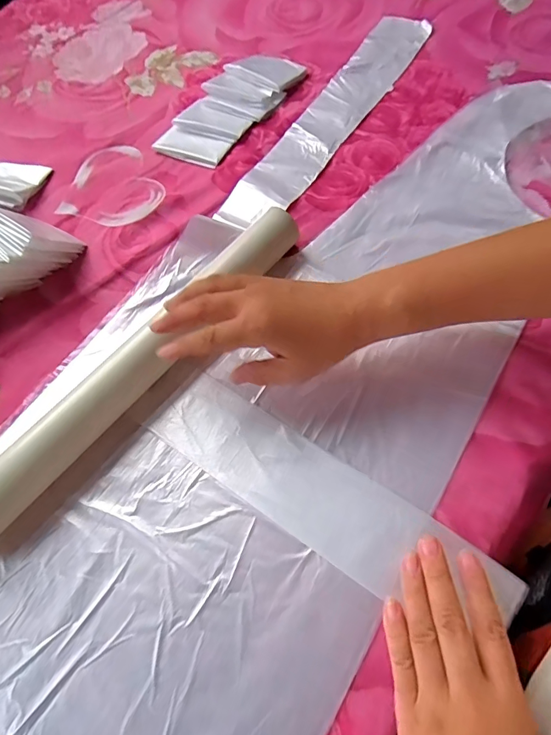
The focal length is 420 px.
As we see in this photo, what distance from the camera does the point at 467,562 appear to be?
24.8cm

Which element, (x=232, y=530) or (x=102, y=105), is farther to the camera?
(x=102, y=105)

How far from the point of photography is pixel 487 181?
0.412 metres

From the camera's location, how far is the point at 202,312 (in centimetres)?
28.2

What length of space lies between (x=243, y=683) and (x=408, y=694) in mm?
96

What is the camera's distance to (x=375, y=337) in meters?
0.281

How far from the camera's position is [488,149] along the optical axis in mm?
429

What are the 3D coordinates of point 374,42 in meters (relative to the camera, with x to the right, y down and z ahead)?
(0.124, -0.407, 0.524)

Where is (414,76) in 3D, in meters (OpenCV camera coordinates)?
(0.162, -0.340, 0.488)

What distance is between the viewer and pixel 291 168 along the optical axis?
0.444m

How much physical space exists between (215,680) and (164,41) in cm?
71.8

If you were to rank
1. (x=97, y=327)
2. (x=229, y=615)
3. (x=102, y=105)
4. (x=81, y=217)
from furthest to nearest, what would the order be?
1. (x=102, y=105)
2. (x=81, y=217)
3. (x=97, y=327)
4. (x=229, y=615)

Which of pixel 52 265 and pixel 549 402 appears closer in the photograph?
pixel 549 402

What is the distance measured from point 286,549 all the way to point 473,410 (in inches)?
6.77

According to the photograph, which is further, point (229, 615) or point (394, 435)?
point (394, 435)

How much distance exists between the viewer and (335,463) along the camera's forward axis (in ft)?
1.005

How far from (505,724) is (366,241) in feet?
1.150

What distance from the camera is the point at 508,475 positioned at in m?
0.296

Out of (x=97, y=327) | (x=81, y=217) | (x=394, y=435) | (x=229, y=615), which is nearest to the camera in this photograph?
(x=229, y=615)

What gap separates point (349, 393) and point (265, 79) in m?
0.394

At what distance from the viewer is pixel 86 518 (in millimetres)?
300

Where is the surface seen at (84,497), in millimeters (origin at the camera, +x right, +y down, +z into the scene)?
(-140, 95, 306)

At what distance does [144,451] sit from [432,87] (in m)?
0.505
